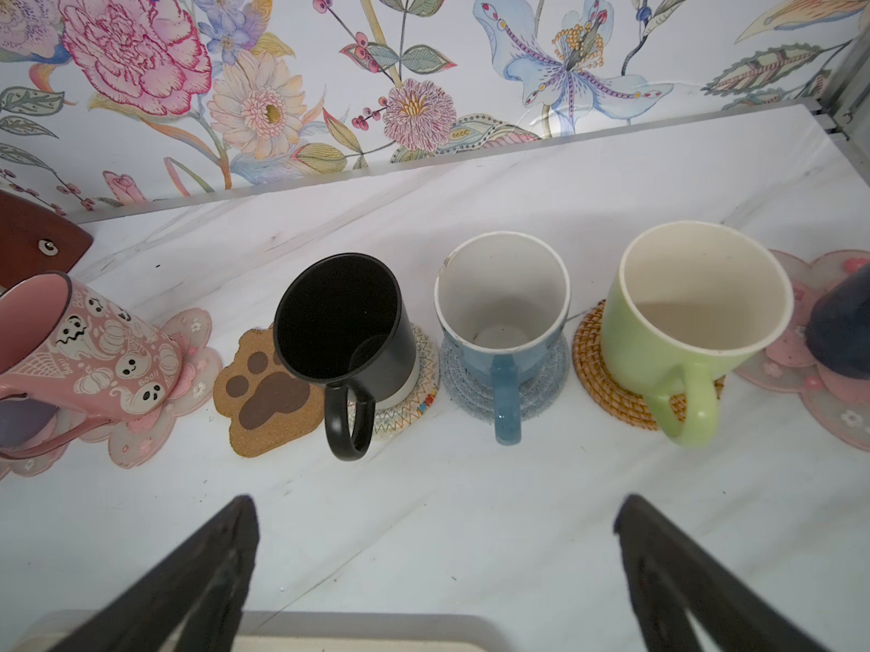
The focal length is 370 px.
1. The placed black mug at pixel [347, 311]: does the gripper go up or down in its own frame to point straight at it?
down
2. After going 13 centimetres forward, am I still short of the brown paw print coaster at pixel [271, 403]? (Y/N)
Y.
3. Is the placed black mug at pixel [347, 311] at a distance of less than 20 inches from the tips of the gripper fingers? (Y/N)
Y.
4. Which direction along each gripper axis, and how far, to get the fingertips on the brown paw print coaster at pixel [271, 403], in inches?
left by 5.7, then down by 5.3, then forward by 7.9
